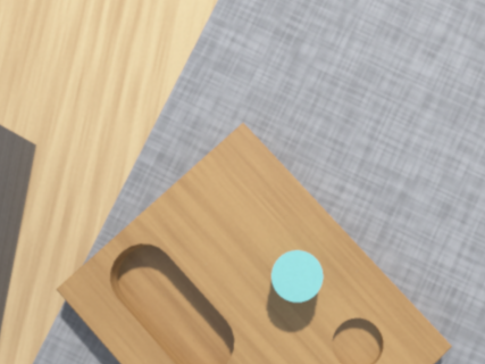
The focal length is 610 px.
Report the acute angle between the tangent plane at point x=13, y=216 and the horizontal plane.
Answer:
90 degrees
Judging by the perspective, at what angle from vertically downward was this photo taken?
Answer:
10 degrees
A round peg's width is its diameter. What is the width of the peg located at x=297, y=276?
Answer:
2.3 centimetres
